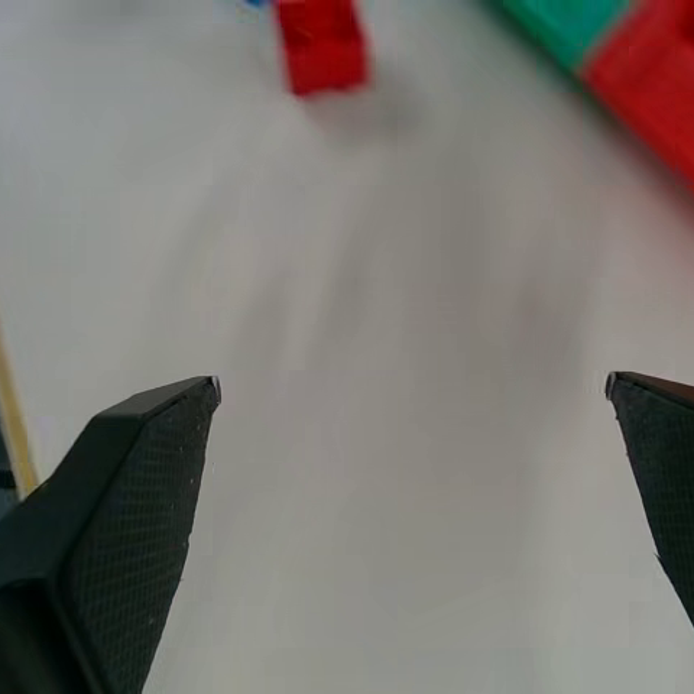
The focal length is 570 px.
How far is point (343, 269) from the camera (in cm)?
20.4
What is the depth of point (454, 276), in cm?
20.3
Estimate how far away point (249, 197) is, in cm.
21.7
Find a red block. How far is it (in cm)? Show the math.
Pixel: (321, 32)
Opposite edges: (284, 48), (363, 37)
Size in the image = sqrt((363 - 284)^2 + (48 - 37)^2) = 80 px
Physical size: about 3.1 cm
Distance from the camera = focal length * physical size / size in the image = 570 * 3.1 / 80 = 22.1 cm
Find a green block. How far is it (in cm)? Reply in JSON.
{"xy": [568, 28], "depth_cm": 21.4}
